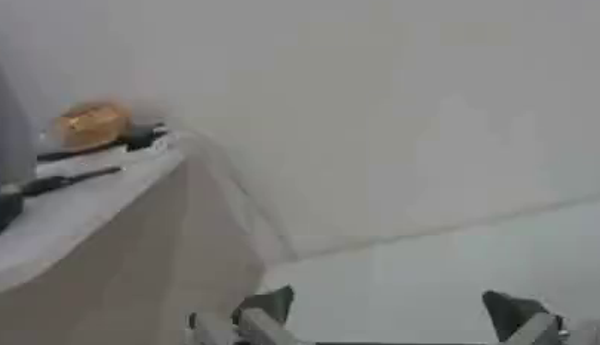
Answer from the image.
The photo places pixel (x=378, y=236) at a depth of 70.3 cm.
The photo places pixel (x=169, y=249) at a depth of 77.9 cm.
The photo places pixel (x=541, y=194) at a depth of 63.4 cm.
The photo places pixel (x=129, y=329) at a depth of 84.4 cm.
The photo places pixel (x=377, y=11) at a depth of 60.4 cm.
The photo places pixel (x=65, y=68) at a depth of 71.6 cm.
